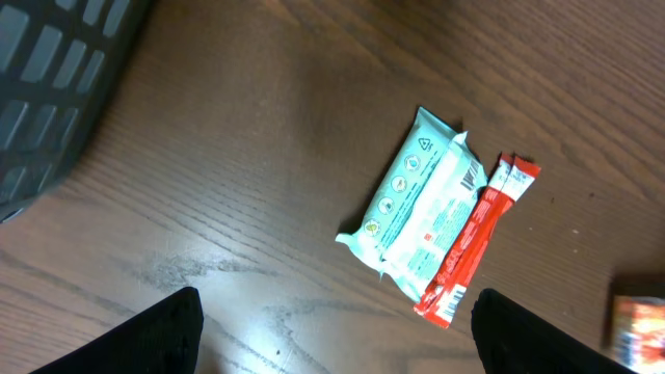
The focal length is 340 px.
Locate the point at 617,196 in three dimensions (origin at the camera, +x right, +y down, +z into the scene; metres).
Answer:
(0.255, 0.008, 0.301)

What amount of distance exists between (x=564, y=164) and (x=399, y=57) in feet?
0.566

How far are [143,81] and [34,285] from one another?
0.565ft

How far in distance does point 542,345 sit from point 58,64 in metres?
0.219

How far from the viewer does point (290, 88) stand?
0.843ft

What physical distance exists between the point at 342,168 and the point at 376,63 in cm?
8.6

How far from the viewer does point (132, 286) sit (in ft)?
0.845

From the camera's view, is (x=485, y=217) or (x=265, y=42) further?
(x=485, y=217)

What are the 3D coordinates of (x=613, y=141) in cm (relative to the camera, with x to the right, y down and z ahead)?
(24.6, -4.1, 29.5)

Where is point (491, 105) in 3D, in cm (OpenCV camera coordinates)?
(13.0, -6.8, 27.8)

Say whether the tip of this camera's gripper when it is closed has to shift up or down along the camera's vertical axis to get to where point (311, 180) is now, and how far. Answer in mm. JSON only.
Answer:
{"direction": "up", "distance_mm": 40}

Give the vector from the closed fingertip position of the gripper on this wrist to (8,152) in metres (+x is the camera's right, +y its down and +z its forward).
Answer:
(-0.153, -0.050, 0.062)

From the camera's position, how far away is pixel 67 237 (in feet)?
0.815

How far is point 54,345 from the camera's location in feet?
0.836

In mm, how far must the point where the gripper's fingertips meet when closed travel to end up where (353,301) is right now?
196

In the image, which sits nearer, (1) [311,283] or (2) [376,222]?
(2) [376,222]

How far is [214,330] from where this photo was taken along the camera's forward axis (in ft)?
0.882

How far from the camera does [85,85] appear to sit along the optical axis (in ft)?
0.631

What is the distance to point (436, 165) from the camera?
0.254m

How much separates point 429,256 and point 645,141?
230 millimetres

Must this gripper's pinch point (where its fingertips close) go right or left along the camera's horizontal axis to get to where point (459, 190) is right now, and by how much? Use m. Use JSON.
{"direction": "right", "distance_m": 0.096}

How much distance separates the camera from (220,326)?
0.269 metres

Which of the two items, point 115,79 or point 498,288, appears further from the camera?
point 498,288

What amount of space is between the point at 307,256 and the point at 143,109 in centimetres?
16.5

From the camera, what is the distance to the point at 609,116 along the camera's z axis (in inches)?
11.49
